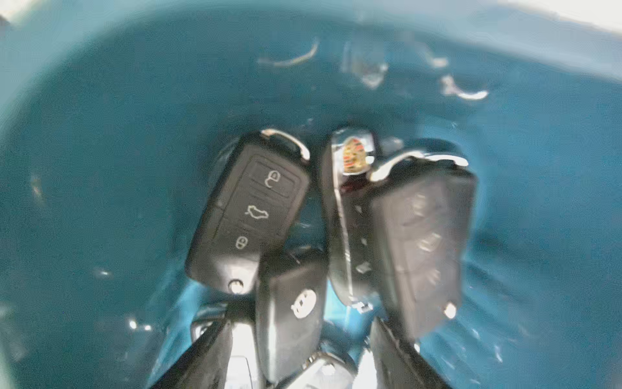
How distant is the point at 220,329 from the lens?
8.4 cm

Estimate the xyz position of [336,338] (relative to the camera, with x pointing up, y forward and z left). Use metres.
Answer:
(-0.070, 0.121, -0.019)

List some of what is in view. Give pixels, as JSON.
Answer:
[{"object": "car key", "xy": [290, 303]}, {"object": "storage box", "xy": [100, 168]}]

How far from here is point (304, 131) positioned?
0.084 meters

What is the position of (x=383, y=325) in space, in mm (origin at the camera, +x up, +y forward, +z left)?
(-44, 85, -31)

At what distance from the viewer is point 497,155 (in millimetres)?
83

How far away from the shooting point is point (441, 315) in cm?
9.1

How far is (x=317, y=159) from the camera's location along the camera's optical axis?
0.086 metres

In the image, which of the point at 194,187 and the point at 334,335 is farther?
the point at 334,335

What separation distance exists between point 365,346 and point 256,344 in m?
0.064

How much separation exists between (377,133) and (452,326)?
0.116 meters

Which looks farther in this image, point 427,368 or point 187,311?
point 187,311

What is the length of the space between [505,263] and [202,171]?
5.47 inches

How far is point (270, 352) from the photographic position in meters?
0.092

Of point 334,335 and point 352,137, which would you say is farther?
point 334,335

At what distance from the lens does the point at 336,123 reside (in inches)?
3.21

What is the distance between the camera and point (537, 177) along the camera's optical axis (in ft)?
0.257

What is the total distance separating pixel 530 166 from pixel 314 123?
0.260ft
